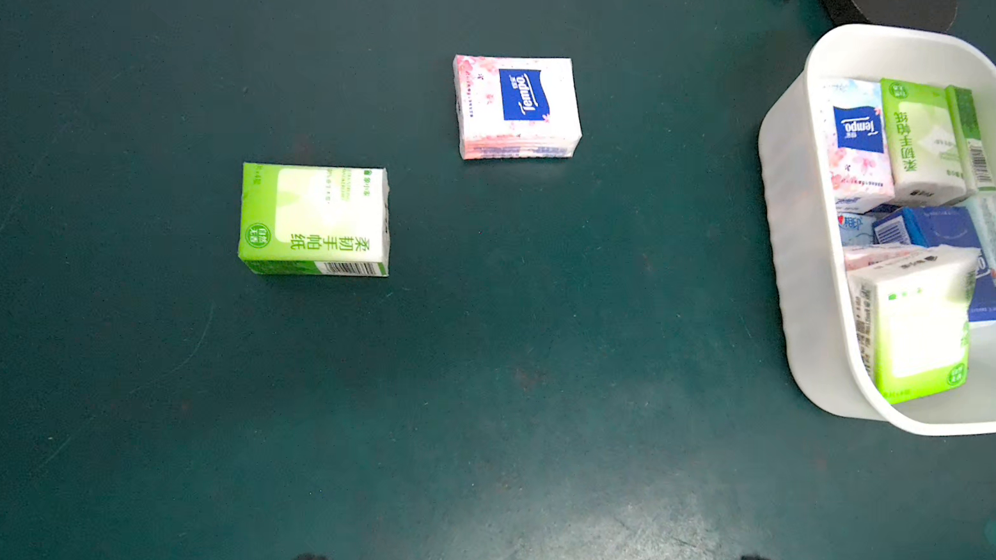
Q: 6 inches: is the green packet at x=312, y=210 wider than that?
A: no
